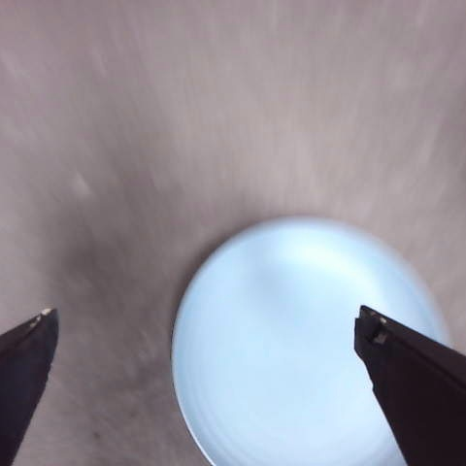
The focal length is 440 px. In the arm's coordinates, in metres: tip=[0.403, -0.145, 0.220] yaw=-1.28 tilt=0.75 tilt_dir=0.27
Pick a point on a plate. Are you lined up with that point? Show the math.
Plate: at (271, 381)
Spot straight below the gripper: (206, 377)
Error right in the picture ~ 0.046 m
Error up in the picture ~ -0.002 m
Picture right, in the arm's axes = (cos(yaw), sin(yaw)) = (cos(-1.28), sin(-1.28)) = (0.287, -0.958)
Picture up, in the arm's axes = (-sin(yaw), cos(yaw)) = (0.958, 0.287)
Move = error right * picture right + error up * picture up = 0.046 * (0.287, -0.958) + (-0.002) * (0.958, 0.287) = (0.011, -0.045) m
Target = tip + move = (0.403, -0.145) + (0.011, -0.045) = (0.414, -0.190) m
Distance to move = sqrt(0.011**2 + (-0.045)**2) = 0.046 m
Lined up (within 0.02 m)? 0.046 >= 0.02, so no
